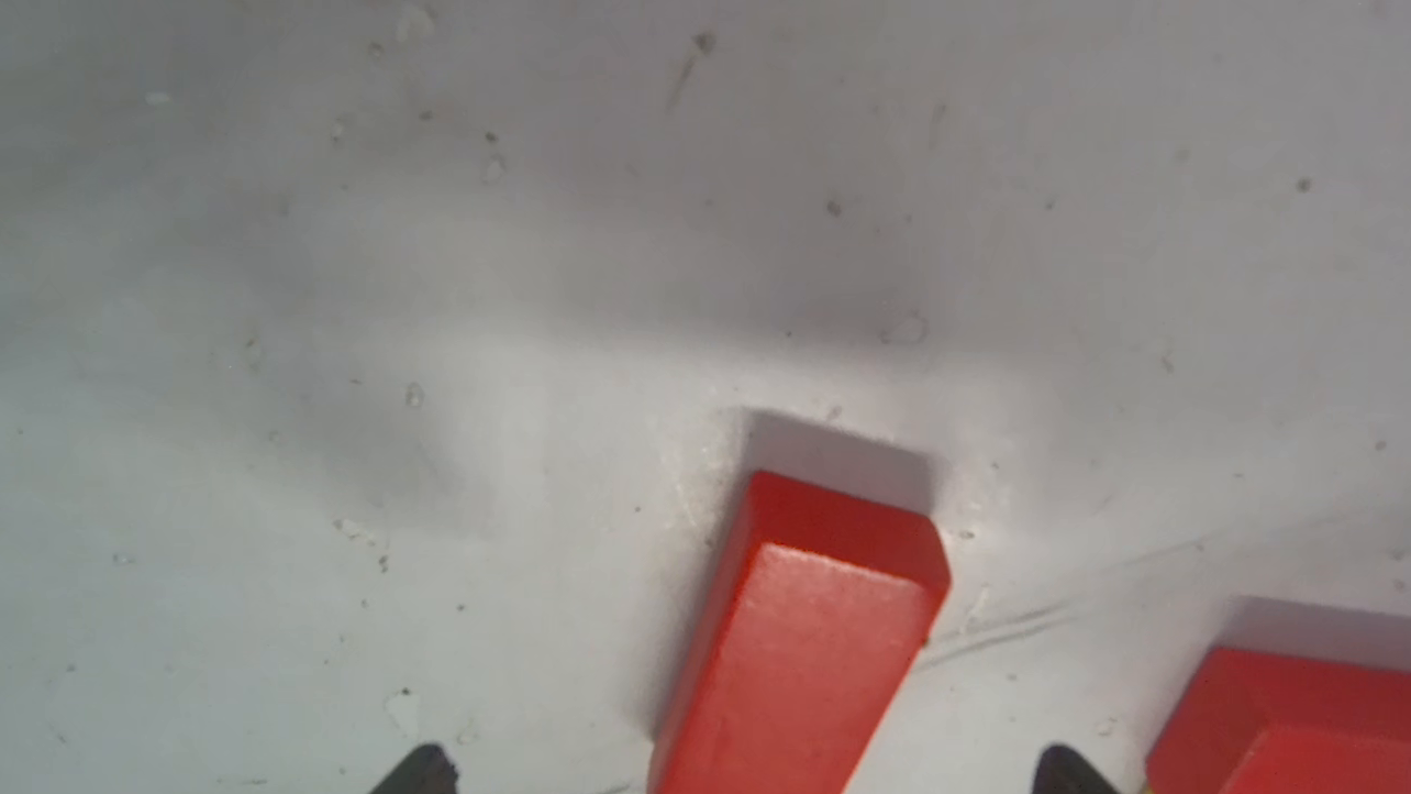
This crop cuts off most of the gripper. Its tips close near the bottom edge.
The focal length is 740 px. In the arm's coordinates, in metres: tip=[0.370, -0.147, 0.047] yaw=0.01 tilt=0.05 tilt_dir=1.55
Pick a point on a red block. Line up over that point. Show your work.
Red block: at (824, 600)
Where the gripper would land: (754, 692)
Offset right in the image ≈ 0.009 m
Offset up in the image ≈ 0.017 m
Image right, in the arm's axes = (cos(yaw), sin(yaw)) = (cos(0.01), sin(0.01)) = (1.000, 0.010)
Image up, in the arm's axes = (-sin(yaw), cos(yaw)) = (-0.010, 1.000)
Move = offset right × image right + offset up × image up = 0.009 × (1.000, 0.010) + 0.017 × (-0.010, 1.000) = (0.009, 0.017) m
Target = tip + move = (0.370, -0.147) + (0.009, 0.017) = (0.379, -0.130) m
Distance to move = √(0.009² + 0.017²) = 0.019 m
Lined up before the move (within 0.02 m)? 0.019 < 0.02, so yes
